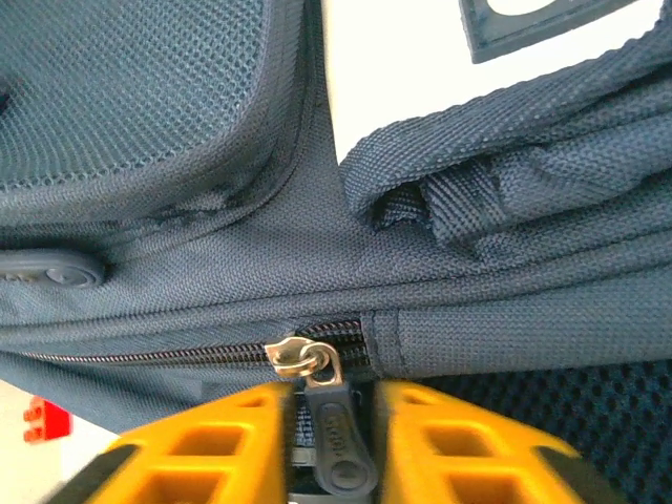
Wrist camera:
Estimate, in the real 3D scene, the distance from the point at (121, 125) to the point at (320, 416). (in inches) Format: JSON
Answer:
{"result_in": 3.6}
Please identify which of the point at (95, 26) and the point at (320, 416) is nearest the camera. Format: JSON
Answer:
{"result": "point at (320, 416)"}
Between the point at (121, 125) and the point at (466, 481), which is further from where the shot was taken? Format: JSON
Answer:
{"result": "point at (121, 125)"}
